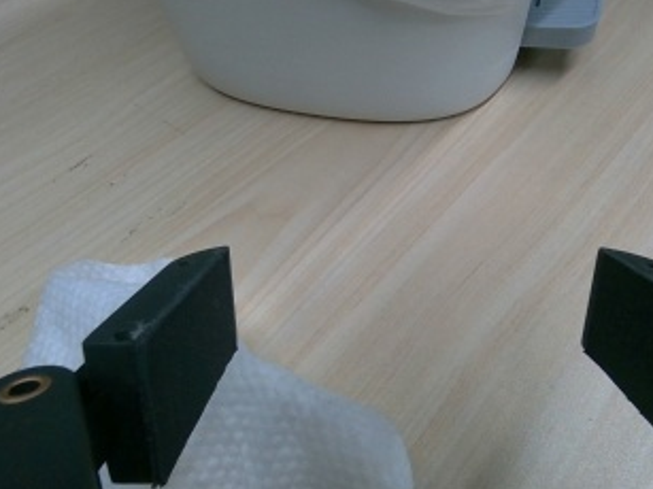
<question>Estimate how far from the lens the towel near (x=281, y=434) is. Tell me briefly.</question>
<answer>Roughly 126mm.</answer>
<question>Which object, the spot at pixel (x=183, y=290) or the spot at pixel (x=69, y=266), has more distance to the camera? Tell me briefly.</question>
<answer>The spot at pixel (x=69, y=266), by depth.</answer>
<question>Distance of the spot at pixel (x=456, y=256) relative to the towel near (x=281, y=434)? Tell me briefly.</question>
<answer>Estimated: 90mm.</answer>
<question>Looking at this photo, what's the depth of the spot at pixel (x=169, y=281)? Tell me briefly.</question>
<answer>It's 86mm away.</answer>
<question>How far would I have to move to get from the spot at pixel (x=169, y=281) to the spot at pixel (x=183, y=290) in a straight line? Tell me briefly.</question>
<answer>Close to 5mm.</answer>
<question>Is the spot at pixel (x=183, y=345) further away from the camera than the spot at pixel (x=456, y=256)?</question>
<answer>nope</answer>
